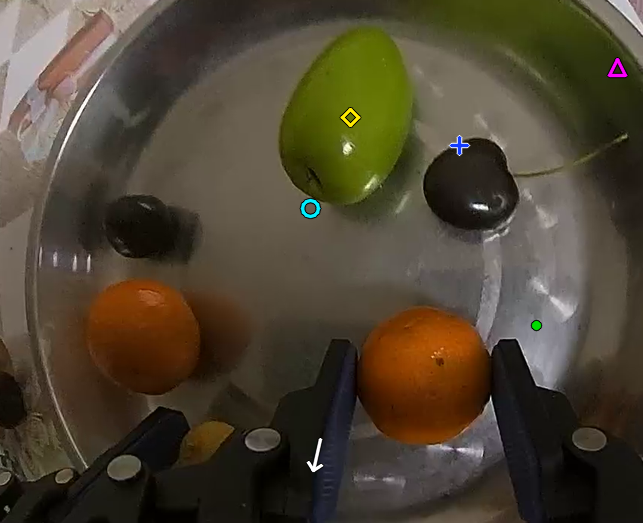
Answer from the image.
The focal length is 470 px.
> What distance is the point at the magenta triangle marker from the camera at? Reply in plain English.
The point at the magenta triangle marker sits about 10.3 centimeters away.
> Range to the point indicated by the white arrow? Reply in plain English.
That's 7.9 centimeters.
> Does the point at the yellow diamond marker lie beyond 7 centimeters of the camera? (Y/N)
Y.
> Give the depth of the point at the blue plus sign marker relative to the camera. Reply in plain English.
It's roughly 12.6 centimeters from the lens.
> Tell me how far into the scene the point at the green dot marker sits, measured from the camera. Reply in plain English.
It's about 12.9 centimeters away.
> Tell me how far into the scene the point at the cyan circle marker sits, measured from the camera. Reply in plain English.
Around 15.8 centimeters.
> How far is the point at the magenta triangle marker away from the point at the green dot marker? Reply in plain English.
Around 8.2 centimeters.
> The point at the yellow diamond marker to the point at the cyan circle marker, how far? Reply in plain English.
Around 4.5 centimeters.
